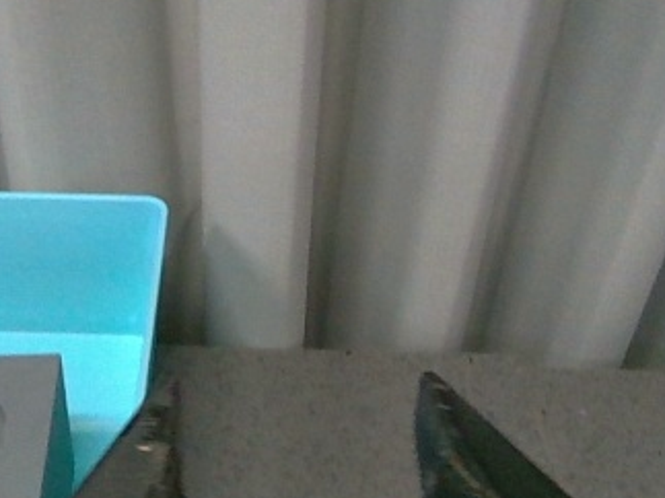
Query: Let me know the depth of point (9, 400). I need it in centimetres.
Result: 34.9 centimeters
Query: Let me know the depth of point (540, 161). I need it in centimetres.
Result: 51.1 centimeters
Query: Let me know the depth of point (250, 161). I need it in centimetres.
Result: 44.7 centimeters
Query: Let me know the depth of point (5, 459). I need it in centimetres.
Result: 32.3 centimeters
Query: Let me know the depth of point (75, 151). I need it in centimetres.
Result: 45.1 centimeters
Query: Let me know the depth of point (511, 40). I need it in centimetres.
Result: 41.6 centimeters
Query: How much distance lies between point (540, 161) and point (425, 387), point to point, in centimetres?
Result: 43.1 centimeters
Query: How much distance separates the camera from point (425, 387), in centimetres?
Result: 10.1 centimeters
